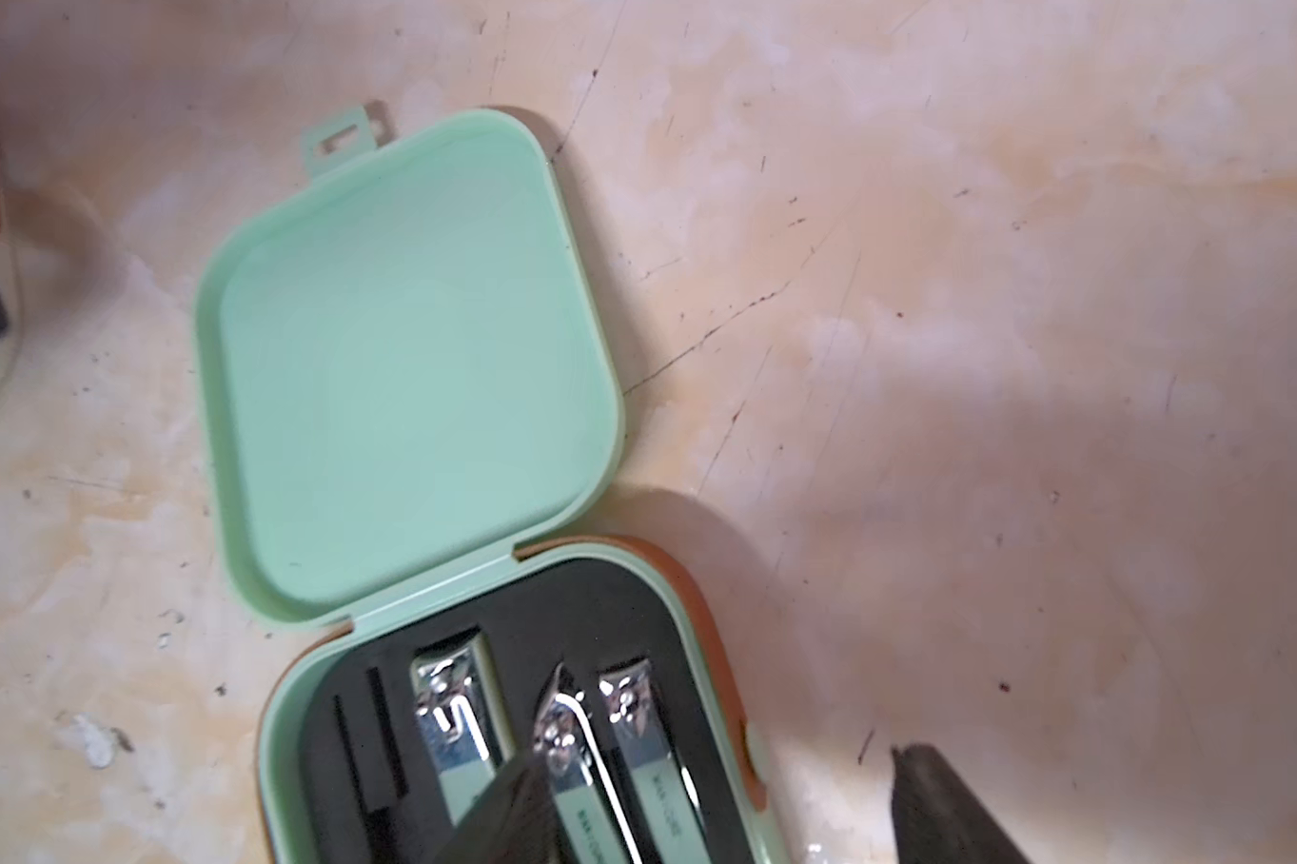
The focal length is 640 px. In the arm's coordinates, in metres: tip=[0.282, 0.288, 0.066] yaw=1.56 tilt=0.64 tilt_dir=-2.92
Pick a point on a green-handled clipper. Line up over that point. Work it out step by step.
Green-handled clipper: pixel (445, 673)
Where the gripper would land: (751, 720)
Offset right in the image ~ -0.070 m
Offset up in the image ~ 0.009 m
Image right, in the arm's axes = (cos(yaw), sin(yaw)) = (cos(1.56), sin(1.56)) = (0.011, 1.000)
Image up, in the arm's axes = (-sin(yaw), cos(yaw)) = (-1.000, 0.011)
Move = offset right * image right + offset up * image up = -0.070 * (0.011, 1.000) + 0.009 * (-1.000, 0.011) = (-0.010, -0.070) m
New position = tip + move = (0.282, 0.288) + (-0.010, -0.070) = (0.272, 0.218) m
Distance to move = sqrt((-0.010)**2 + (-0.070)**2) = 0.071 m
Lined up already (within 0.02 m)? 0.071 >= 0.02, so no
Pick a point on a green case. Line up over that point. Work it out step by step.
Green case: pixel (414, 422)
Where the gripper would land: (751, 720)
Offset right in the image ~ -0.089 m
Offset up in the image ~ 0.067 m
Image right, in the arm's axes = (cos(yaw), sin(yaw)) = (cos(1.56), sin(1.56)) = (0.011, 1.000)
Image up, in the arm's axes = (-sin(yaw), cos(yaw)) = (-1.000, 0.011)
Move = offset right * image right + offset up * image up = -0.089 * (0.011, 1.000) + 0.067 * (-1.000, 0.011) = (-0.068, -0.088) m
New position = tip + move = (0.282, 0.288) + (-0.068, -0.088) = (0.214, 0.200) m
Distance to move = sqrt((-0.068)**2 + (-0.088)**2) = 0.111 m
Lined up already (within 0.02 m)? 0.111 >= 0.02, so no
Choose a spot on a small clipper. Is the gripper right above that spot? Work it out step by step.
Small clipper: pixel (661, 788)
Where the gripper would land: (751, 720)
Offset right in the image ~ -0.020 m
Offset up in the image ~ -0.013 m
Image right, in the arm's axes = (cos(yaw), sin(yaw)) = (cos(1.56), sin(1.56)) = (0.011, 1.000)
Image up, in the arm's axes = (-sin(yaw), cos(yaw)) = (-1.000, 0.011)
Move = offset right * image right + offset up * image up = -0.020 * (0.011, 1.000) + (-0.013) * (-1.000, 0.011) = (0.013, -0.020) m
New position = tip + move = (0.282, 0.288) + (0.013, -0.020) = (0.295, 0.268) m
Distance to move = sqrt(0.013**2 + (-0.020)**2) = 0.024 m
Lined up (within 0.02 m)? 0.024 >= 0.02, so no
